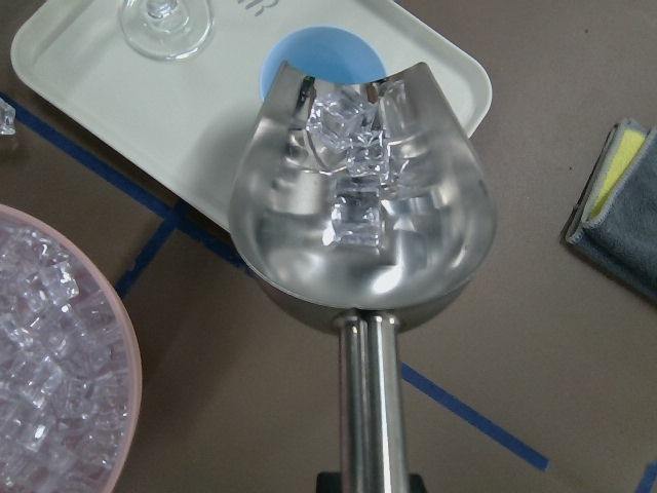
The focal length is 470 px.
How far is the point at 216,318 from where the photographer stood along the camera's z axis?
1.091ft

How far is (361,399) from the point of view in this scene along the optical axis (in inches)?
4.94

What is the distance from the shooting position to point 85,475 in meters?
0.249

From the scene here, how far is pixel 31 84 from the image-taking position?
1.099 ft

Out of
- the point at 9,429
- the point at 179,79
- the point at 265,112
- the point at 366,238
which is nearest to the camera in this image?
the point at 366,238

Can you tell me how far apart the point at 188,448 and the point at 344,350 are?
232mm

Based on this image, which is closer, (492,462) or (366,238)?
(366,238)

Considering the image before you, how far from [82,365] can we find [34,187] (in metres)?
0.151

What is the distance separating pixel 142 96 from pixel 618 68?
38.7 centimetres

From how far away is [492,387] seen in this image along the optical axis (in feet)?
1.133

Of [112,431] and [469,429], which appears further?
[469,429]

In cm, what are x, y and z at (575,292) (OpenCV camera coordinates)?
(18.8, 3.6, 36.3)

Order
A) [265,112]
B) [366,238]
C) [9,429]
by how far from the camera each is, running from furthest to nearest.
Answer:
1. [9,429]
2. [265,112]
3. [366,238]

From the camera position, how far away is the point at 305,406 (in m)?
0.330

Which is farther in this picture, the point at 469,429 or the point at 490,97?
the point at 490,97

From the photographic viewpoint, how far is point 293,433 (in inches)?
12.83

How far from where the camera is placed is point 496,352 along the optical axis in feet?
1.147

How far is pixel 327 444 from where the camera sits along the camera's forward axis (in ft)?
1.073

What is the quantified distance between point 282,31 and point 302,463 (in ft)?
1.051

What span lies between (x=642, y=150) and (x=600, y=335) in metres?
0.150

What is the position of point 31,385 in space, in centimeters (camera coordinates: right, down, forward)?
(-15.9, 7.5, 25.2)

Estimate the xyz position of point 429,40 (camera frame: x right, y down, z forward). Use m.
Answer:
(0.080, -0.163, 0.378)

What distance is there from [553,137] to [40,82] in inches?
15.49
